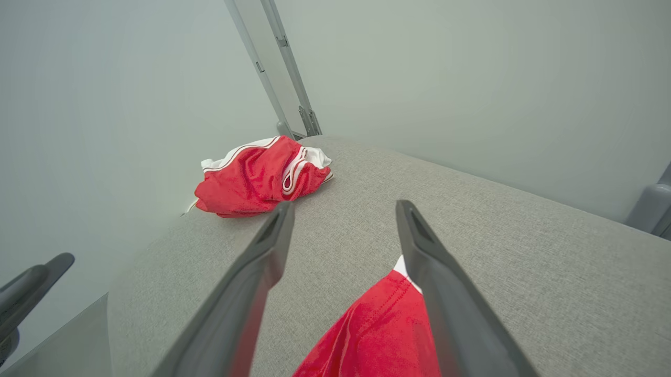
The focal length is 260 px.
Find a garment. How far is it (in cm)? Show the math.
Pixel: (273, 170)
Edge pixels: (197, 196), (325, 156)
Apparent span = sqrt((325 - 197)^2 + (196 - 156)^2) = 134 px
Real span: about 17.4 cm
Depth = focal length * real span / apparent span = 260 * 17.4 / 134 = 33.8 cm
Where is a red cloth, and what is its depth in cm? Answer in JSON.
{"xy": [376, 343], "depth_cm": 19.4}
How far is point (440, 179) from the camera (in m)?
0.31
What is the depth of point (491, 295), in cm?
20.0
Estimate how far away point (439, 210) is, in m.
0.28
